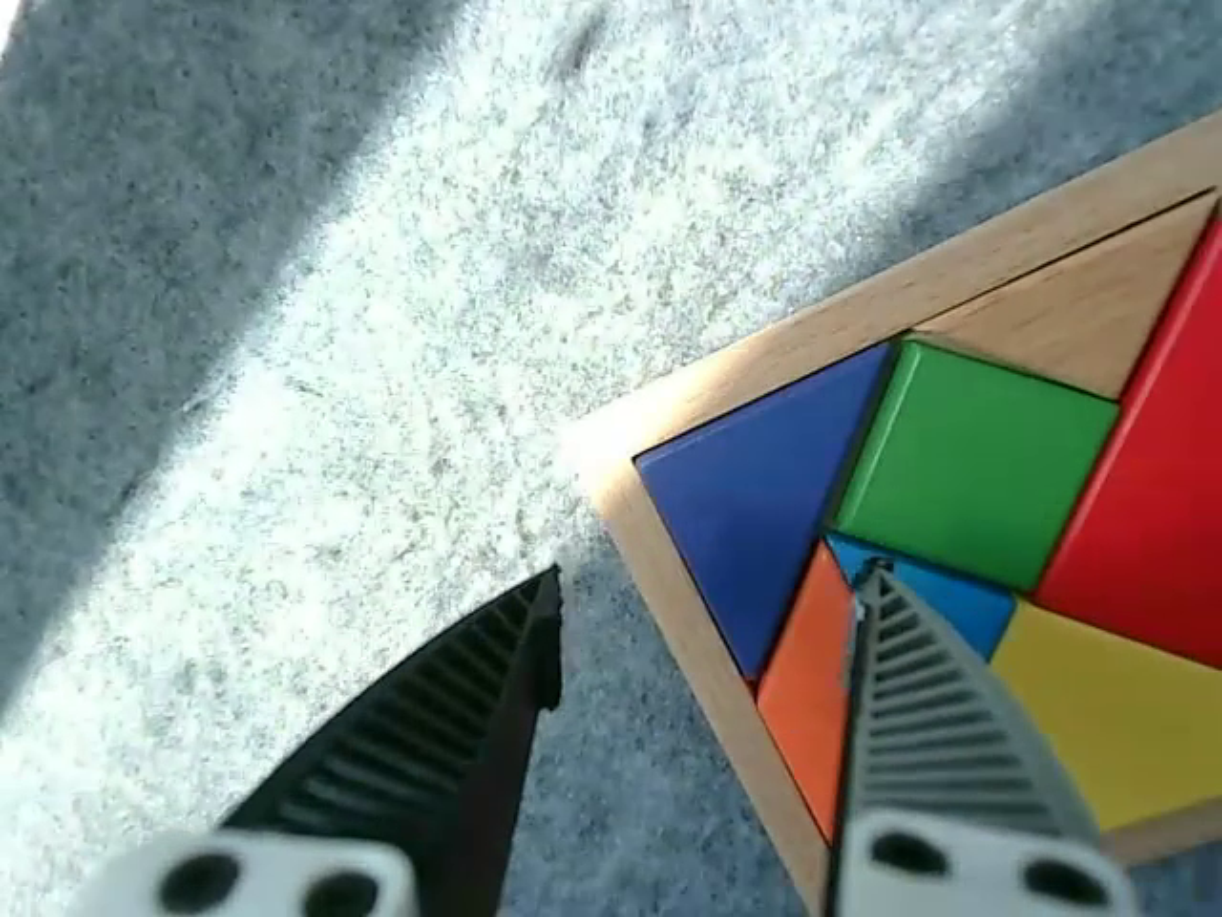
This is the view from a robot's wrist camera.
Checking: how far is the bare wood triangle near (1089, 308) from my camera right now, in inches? 5.4 inches.
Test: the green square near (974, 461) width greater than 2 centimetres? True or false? True.
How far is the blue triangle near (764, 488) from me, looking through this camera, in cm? 15.3 centimetres.
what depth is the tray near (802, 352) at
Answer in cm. 14.8 centimetres.
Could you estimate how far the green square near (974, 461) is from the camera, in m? 0.145 metres.
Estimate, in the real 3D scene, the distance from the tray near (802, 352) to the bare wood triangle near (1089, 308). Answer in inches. 1.8 inches.
